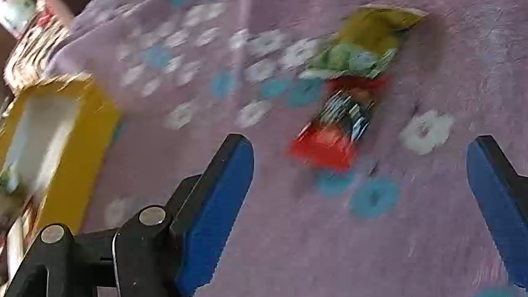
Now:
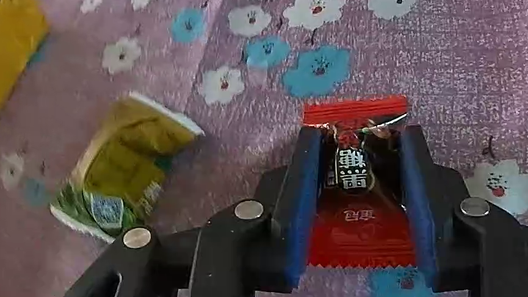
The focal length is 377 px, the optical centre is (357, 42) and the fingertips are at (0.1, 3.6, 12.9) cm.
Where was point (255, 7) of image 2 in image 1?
[261, 61]
